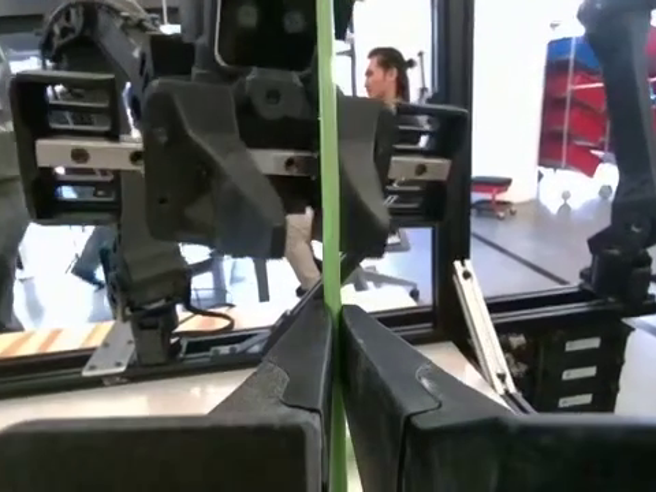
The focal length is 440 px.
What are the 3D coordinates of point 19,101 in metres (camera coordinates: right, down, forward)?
(-0.105, -0.049, 0.143)

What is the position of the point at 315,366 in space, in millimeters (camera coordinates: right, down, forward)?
(-2, 20, 73)

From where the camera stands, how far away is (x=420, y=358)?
0.077 metres

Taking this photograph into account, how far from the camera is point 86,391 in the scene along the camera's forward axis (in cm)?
48.8

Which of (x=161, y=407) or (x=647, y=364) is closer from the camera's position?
(x=161, y=407)

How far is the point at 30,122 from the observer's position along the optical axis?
147mm

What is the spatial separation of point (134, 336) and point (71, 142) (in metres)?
0.397

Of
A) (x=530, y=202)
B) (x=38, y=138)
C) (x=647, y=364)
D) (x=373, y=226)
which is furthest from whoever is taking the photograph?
(x=530, y=202)

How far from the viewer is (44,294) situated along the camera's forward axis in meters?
3.061

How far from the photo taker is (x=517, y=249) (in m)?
3.380

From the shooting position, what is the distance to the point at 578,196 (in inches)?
165.71

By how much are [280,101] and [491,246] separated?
11.641 ft

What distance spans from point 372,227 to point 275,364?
0.208 feet

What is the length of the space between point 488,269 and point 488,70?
1.981m

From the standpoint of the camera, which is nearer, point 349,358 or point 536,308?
point 349,358

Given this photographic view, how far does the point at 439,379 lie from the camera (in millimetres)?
70

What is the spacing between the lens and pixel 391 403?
0.065 meters
